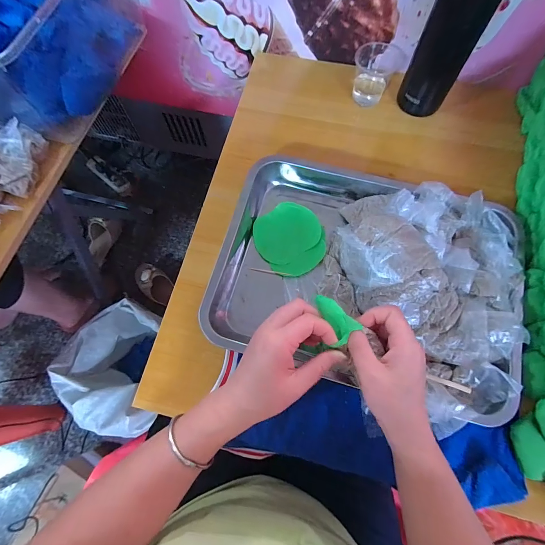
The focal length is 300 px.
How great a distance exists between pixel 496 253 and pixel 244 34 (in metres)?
0.564

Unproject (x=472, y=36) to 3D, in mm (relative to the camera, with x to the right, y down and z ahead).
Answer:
(276, -326, 411)

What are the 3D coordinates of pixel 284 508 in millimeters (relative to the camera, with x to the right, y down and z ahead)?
(13, 265, 335)

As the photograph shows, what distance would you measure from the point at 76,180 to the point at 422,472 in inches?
49.96

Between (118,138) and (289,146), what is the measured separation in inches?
27.60

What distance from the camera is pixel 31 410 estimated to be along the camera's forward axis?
675 mm

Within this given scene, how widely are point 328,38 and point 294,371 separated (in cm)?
56.9

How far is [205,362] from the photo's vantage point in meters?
0.363

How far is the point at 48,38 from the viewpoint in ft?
1.520

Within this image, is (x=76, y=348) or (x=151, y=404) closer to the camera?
(x=151, y=404)

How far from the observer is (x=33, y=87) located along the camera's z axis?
1.410 feet

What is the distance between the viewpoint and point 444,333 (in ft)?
1.103

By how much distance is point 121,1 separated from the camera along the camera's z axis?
561 millimetres

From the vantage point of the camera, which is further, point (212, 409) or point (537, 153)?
point (537, 153)

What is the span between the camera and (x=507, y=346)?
316 mm

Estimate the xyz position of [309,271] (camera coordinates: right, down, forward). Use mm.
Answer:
(49, -2, 393)

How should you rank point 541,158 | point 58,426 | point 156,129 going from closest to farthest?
point 541,158
point 58,426
point 156,129

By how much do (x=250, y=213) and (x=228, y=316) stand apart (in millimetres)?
142

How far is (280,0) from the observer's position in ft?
1.612

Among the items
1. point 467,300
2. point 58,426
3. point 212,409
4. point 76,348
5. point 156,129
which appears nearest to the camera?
point 212,409

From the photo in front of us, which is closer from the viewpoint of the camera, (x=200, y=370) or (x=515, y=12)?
(x=200, y=370)

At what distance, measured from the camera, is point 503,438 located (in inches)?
12.92

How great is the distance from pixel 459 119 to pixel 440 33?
0.625 ft
